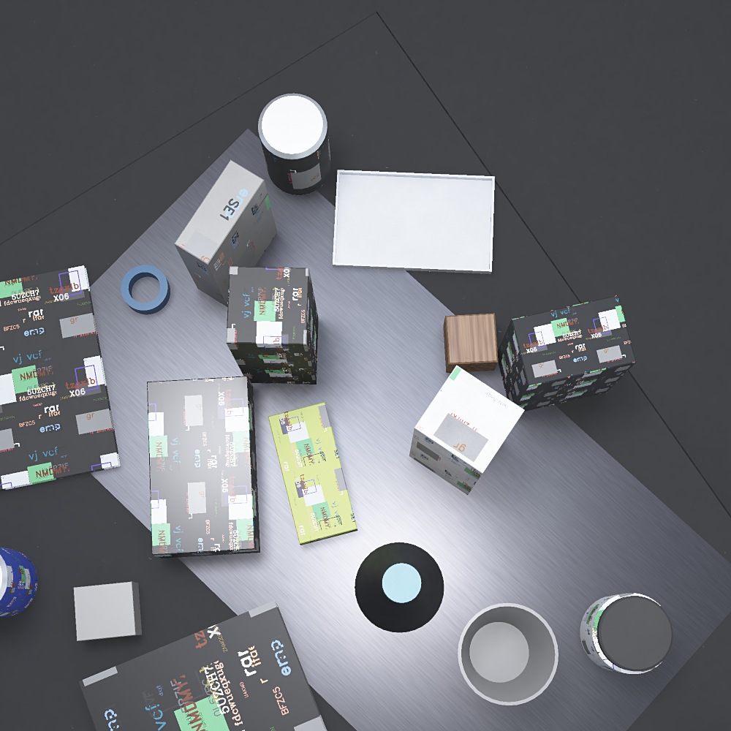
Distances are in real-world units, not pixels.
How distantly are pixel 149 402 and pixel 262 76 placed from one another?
91.4cm

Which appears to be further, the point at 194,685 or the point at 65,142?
the point at 65,142

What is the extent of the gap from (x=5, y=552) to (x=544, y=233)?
104.9 centimetres

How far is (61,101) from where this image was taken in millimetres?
2130

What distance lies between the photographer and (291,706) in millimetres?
1339

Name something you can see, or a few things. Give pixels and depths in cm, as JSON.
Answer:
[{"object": "jar", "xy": [626, 633], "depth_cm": 126.8}, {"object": "block", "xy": [107, 611], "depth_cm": 134.3}]

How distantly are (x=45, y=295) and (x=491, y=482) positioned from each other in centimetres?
48.6

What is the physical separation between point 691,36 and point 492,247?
882 millimetres

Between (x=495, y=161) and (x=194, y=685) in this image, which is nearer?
(x=194, y=685)

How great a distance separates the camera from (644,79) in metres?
2.13

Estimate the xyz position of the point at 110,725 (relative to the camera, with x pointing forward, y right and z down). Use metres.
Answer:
(1.337, -0.242, 0.341)

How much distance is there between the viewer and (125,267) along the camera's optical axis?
1.44 m

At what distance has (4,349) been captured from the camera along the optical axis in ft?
4.65

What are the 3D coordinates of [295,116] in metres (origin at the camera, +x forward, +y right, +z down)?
(1.343, -0.066, -0.237)

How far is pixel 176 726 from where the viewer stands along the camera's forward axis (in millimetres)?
1336

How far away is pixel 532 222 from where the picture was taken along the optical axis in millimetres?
2090

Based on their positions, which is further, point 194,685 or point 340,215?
point 340,215

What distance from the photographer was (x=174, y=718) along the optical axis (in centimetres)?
133.8
